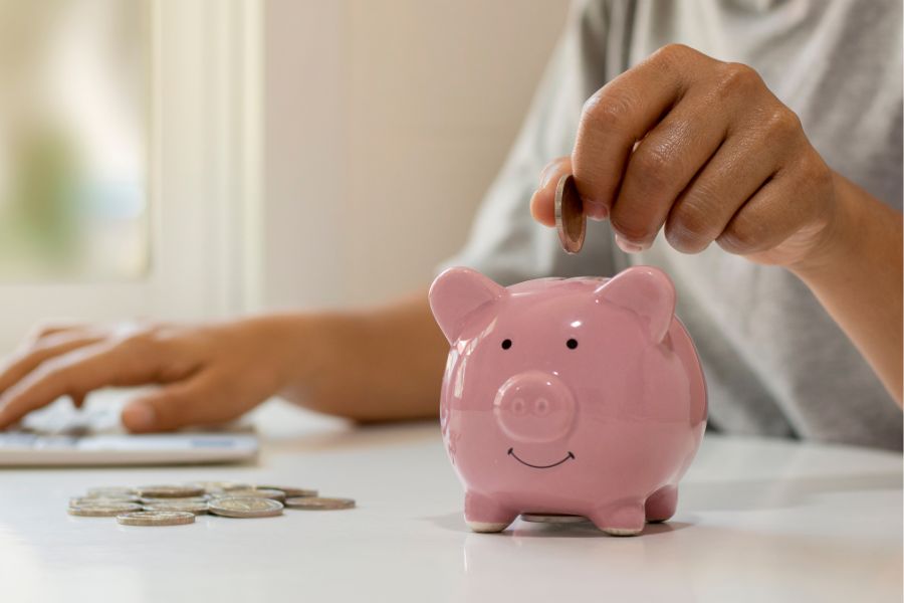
Is the breadth of the pink piggy bank smaller than 2 in?
[1] No [2] Yes
1
